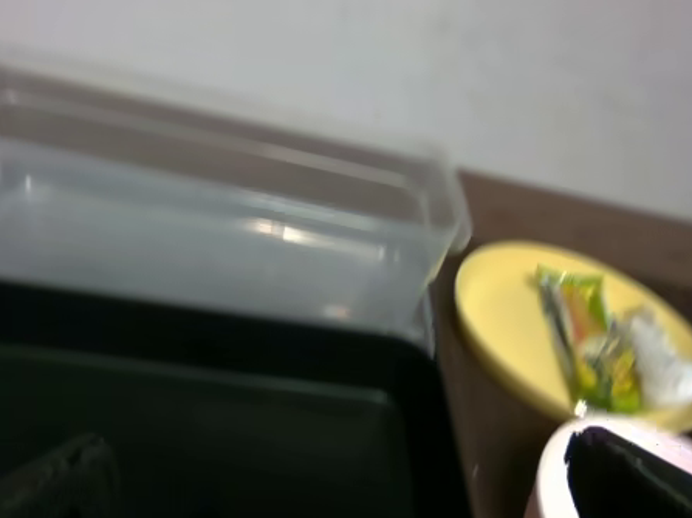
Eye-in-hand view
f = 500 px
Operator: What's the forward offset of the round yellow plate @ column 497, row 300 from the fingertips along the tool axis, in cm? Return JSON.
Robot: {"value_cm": 26.3}
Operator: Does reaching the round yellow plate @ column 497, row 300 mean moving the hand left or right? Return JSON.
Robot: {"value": "right"}
